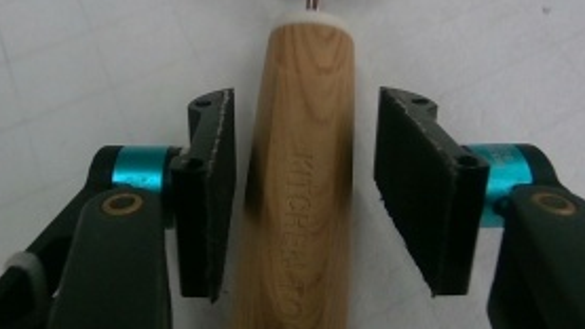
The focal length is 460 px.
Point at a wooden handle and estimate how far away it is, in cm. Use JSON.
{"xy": [288, 325], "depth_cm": 8.5}
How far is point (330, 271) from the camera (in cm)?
9.0
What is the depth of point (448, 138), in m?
0.076
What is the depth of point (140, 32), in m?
0.131
